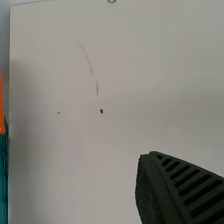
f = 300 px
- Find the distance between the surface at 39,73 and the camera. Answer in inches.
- roughly 17.3 inches
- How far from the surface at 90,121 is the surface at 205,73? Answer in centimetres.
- roughly 17.4 centimetres
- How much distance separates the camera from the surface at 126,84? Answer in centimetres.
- roughly 43.3 centimetres
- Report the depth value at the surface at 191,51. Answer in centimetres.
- roughly 46.1 centimetres
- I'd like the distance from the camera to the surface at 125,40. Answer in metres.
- roughly 0.471 metres
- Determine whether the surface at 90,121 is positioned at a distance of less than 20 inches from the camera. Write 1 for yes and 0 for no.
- 1
